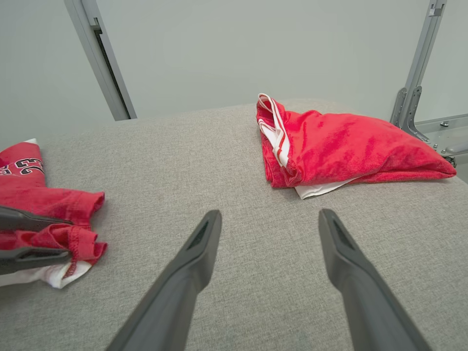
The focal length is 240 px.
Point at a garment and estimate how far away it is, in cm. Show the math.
Position in the image: (329, 150)
Opposite edges: (261, 141), (434, 179)
Apparent size = √((434 − 261)² + (179 − 141)²) = 177 px
Actual size ≈ 19.9 cm
Distance = focal length × actual size / apparent size = 240 × 19.9 / 177 = 27.0 cm
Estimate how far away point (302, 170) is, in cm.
21.9
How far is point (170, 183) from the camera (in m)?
0.25
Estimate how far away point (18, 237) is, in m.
0.17
